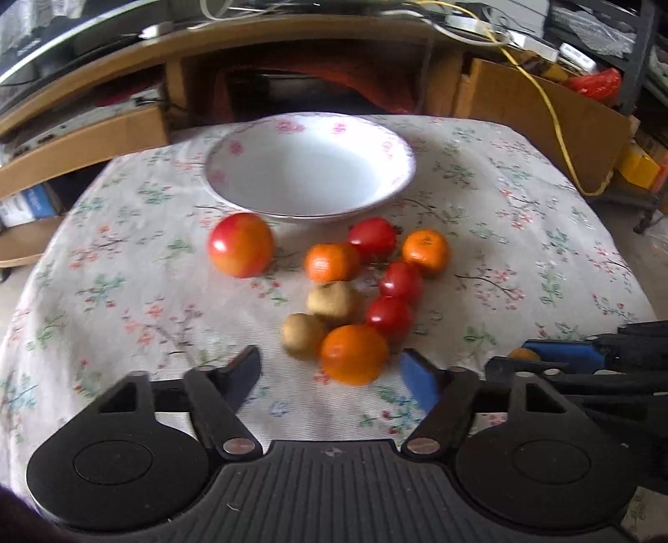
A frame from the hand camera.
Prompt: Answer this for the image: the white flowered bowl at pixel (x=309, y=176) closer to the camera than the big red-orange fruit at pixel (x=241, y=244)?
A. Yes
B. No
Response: B.

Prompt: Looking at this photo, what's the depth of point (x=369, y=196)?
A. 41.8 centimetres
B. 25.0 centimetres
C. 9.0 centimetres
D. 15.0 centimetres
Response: B.

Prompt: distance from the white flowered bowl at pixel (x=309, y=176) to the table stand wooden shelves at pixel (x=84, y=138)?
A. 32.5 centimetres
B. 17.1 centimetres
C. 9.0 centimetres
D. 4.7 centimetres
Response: A.

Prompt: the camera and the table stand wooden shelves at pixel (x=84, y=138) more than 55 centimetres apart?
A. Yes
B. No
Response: B.

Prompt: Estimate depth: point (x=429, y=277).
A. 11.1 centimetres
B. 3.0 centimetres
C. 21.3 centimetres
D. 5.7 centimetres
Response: C.

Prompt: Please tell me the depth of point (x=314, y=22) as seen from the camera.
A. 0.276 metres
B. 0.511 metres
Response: A.

